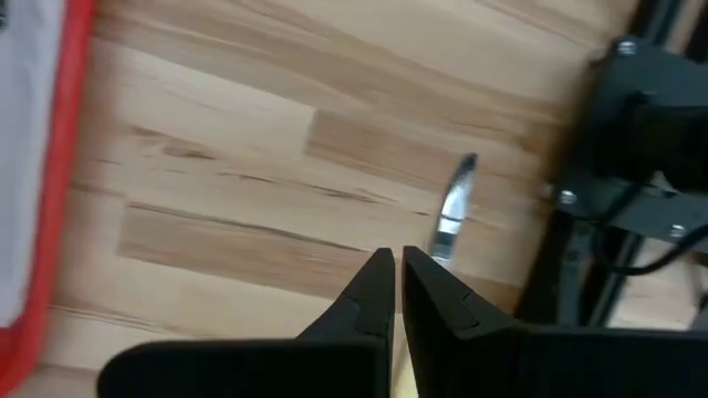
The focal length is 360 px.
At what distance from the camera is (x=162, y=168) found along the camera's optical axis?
0.762 ft

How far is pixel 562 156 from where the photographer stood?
0.919ft

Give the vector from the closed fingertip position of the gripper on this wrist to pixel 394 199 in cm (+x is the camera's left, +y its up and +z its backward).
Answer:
(-1.5, 1.9, -15.4)

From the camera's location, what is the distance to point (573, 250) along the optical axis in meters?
0.27

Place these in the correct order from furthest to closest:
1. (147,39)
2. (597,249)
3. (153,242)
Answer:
(597,249), (153,242), (147,39)

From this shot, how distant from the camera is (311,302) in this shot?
0.878 ft

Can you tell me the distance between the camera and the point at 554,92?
0.883ft

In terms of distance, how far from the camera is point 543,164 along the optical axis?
0.28 m

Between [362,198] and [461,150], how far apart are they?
0.08 meters

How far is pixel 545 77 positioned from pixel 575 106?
0.114ft

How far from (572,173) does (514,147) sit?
0.04 m

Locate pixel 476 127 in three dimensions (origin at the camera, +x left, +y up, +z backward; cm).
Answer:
(-8.6, 5.4, -26.4)

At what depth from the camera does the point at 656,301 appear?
0.31 metres

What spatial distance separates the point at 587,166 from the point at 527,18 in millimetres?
116

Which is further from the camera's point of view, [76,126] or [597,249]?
[597,249]

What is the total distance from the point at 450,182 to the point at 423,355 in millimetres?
205

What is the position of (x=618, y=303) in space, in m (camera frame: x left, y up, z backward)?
(-0.214, -0.085, -0.292)

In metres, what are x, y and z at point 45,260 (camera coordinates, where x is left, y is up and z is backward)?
(0.187, -0.035, -0.210)

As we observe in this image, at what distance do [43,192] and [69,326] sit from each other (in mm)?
100

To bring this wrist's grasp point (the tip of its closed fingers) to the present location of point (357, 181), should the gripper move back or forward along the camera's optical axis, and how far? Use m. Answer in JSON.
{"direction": "forward", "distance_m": 0.147}

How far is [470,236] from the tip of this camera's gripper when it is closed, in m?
0.19

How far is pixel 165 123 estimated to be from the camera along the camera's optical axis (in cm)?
22.7

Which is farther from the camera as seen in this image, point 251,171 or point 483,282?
point 483,282

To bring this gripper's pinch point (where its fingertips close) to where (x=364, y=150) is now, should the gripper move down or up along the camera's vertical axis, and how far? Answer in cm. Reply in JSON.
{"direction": "up", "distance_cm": 5.4}

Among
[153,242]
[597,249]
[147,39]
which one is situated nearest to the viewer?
[147,39]

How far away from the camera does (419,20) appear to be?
242mm
